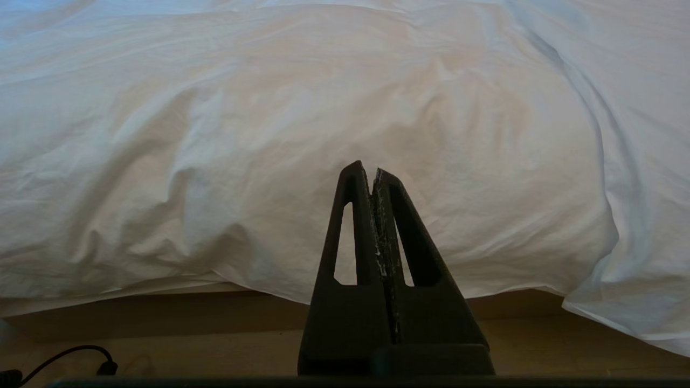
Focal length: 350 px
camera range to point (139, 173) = 38.0 cm
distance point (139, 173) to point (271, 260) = 17.2 cm
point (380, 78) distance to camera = 41.3 cm
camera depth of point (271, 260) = 39.9 cm
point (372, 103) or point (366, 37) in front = point (372, 103)
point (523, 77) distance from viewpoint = 43.7 cm
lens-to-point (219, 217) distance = 37.4 cm
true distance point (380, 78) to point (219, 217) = 24.2 cm
